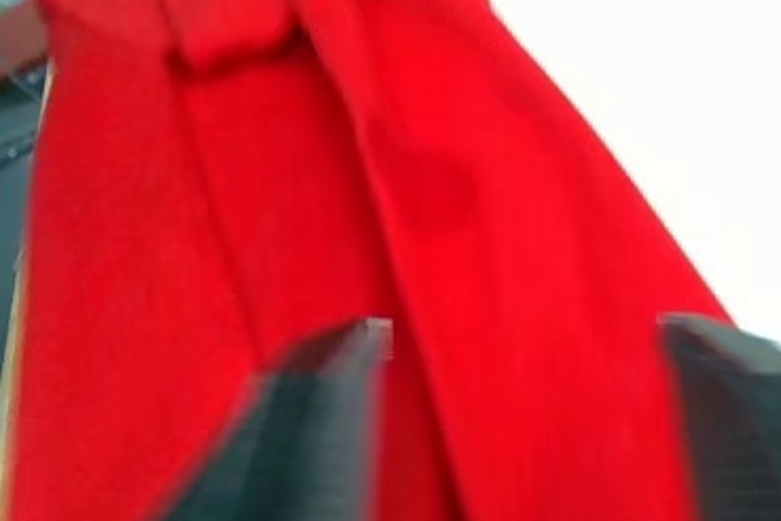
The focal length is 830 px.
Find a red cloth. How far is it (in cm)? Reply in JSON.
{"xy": [301, 138], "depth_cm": 25.8}
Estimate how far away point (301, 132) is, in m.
0.260
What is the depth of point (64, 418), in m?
0.179
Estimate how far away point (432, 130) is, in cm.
25.1
